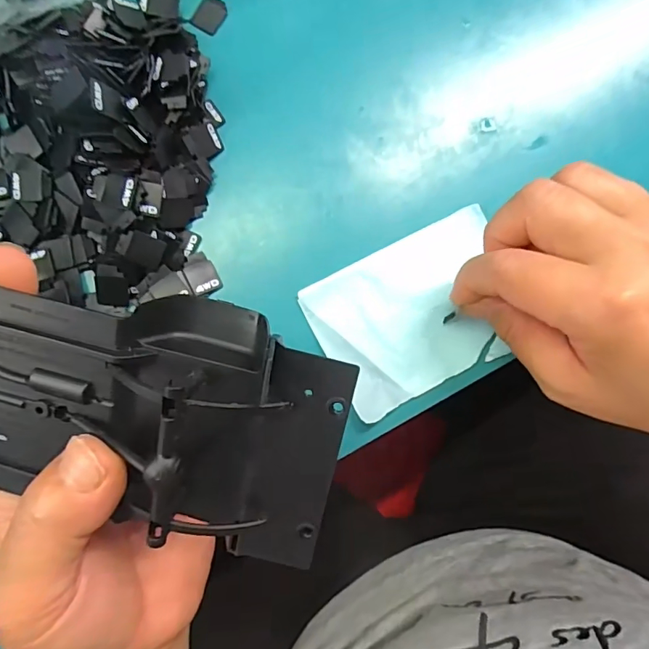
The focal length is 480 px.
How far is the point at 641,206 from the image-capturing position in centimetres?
17.1

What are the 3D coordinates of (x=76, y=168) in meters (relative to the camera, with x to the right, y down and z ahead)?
(-0.106, -0.067, 0.208)

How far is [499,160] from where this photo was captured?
240mm

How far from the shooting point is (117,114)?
203 mm

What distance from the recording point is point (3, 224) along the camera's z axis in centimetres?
21.9

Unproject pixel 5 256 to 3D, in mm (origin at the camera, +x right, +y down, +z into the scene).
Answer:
(-92, -20, 141)

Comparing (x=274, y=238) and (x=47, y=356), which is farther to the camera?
(x=274, y=238)

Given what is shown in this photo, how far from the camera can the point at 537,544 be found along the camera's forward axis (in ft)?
1.061

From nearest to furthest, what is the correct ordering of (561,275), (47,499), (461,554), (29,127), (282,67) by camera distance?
(47,499) < (561,275) < (29,127) < (282,67) < (461,554)

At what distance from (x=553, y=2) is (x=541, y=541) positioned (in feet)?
1.095

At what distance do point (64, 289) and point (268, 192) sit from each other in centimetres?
10.2

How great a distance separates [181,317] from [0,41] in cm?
17.4

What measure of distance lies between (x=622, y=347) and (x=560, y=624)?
4.94 inches

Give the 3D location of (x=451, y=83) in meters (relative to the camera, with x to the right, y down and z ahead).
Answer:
(0.066, -0.125, 0.243)

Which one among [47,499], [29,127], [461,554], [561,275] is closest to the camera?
[47,499]

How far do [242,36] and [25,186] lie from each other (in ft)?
0.411

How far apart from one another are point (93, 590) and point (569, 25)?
0.331 meters

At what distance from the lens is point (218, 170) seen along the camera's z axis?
22.9 cm

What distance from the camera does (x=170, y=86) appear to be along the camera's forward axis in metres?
0.209

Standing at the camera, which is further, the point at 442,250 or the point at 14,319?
the point at 442,250

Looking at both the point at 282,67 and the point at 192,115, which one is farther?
the point at 282,67

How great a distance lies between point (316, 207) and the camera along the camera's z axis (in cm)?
23.2

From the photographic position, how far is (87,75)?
0.196 meters
